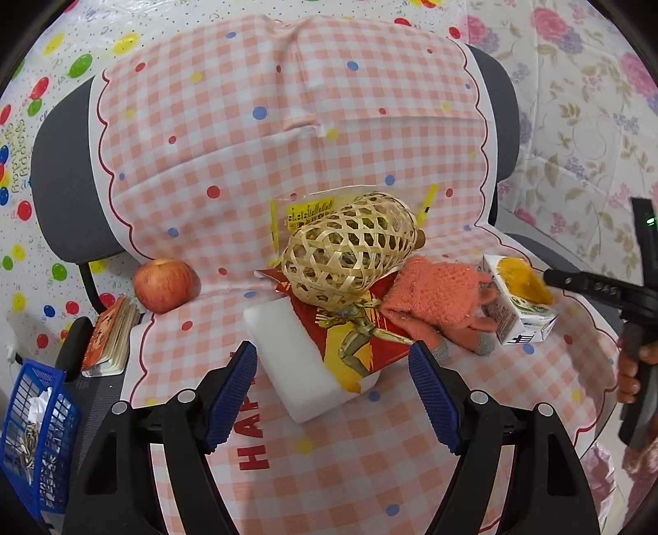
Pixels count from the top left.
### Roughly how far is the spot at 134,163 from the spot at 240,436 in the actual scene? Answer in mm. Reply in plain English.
Measured point to point, the spot at 134,163 and the spot at 240,436 are 299 millimetres apart.

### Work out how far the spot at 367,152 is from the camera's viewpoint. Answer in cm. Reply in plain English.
The camera sees the spot at 367,152 at a depth of 28.1 centimetres.

